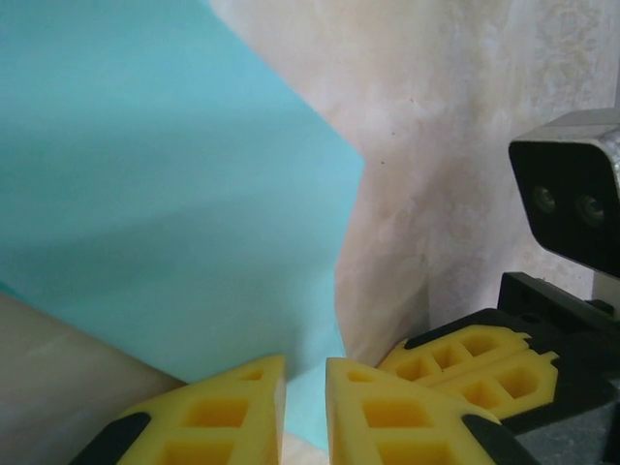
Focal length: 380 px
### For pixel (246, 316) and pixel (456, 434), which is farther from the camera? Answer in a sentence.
Pixel (246, 316) is further.

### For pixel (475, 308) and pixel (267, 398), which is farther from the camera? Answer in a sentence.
Pixel (475, 308) is further.

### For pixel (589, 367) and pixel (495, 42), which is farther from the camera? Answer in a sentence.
Pixel (495, 42) is further.

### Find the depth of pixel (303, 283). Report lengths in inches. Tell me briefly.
Looks like 4.0 inches.

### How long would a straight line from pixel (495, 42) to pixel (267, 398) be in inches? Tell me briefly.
Around 7.0 inches, point to point.

